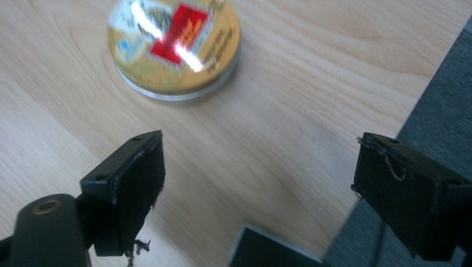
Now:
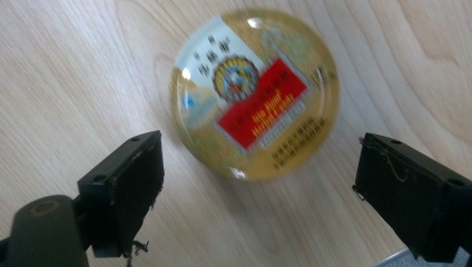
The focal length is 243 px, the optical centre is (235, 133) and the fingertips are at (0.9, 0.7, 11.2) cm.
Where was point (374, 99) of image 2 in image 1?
[279, 33]
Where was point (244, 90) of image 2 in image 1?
[164, 25]
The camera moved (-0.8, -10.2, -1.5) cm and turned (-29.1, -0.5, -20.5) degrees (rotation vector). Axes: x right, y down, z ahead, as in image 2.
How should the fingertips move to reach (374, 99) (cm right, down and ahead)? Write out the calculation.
Match in image 1: (279, 33)
Lens distortion: small
Without the rotation = (279, 33) rotated by (29.1, 0.5, 20.5) degrees = (376, -129)
Disparity in y = -129 − 99 = -228 px
Pixels from centre = -129 − 133 = -262 px
Depth = (focal length × move down − pixels from centre × move ahead) / disparity = (243 × (-10.2) − (-262) × (-1.5)) / (-228) = (-2478.6 − 393) / (-228) = -2871.6 / (-228) = 12.6 cm
Right of the camera = (x − centre x) × depth / focal length = (374 − 235) × 12.6 / 243 = 7.2 cm
Down from the camera = (y − centre y) × depth / focal length = (99 − 133) × 12.6 / 243 = -1.8 cm
Offset = (right, down, depth) − fingertips = (7.2, -1.8, 12.6) − (0.9, 0.7, 11.2) = (6.3, -2.5, 1.4) cm
Between the fingers? no
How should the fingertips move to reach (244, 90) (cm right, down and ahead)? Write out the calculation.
Match in image 1: (164, 25)
Lens distortion: small
Without the rotation = (164, 25) rotated by (29.1, 0.5, 20.5) degrees = (224, -222)
Disparity in y = -222 − 90 = -312 px
Pixels from centre = -222 − 133 = -355 px
Depth = (focal length × move down − pixels from centre × move ahead) / disparity = (243 × (-10.2) − (-355) × (-1.5)) / (-312) = (-2478.6 − 532.5) / (-312) = -3011.1 / (-312) = 9.7 cm
Right of the camera = (x − centre x) × depth / focal length = (244 − 235) × 9.7 / 243 = 0.4 cm
Down from the camera = (y − centre y) × depth / focal length = (90 − 133) × 9.7 / 243 = -1.7 cm
Offset = (right, down, depth) − fingertips = (0.4, -1.7, 9.7) − (0.9, 0.7, 11.2) = (-0.5, -2.4, -1.5) cm
Between the fingers? no
